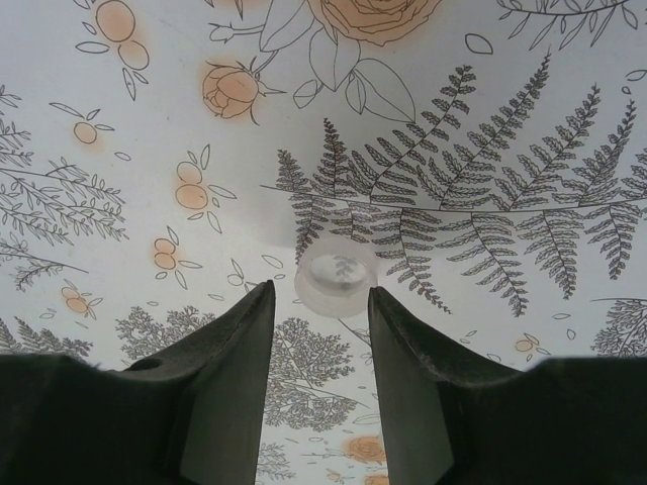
<question>So how far is the translucent white cap at [336, 280] from the spot at pixel [44, 310]?
[A] 72 mm
[B] 664 mm
[C] 317 mm
[D] 151 mm</question>
<answer>D</answer>
<question>Distance between the spot at pixel [501, 196] and the spot at pixel [443, 232] please
[A] 46 mm
[B] 24 mm</question>
<answer>B</answer>
<question>How far off is the spot at pixel [572, 58] from the spot at pixel [266, 266]?
[A] 203 mm
[B] 323 mm
[C] 80 mm
[D] 127 mm</question>
<answer>D</answer>
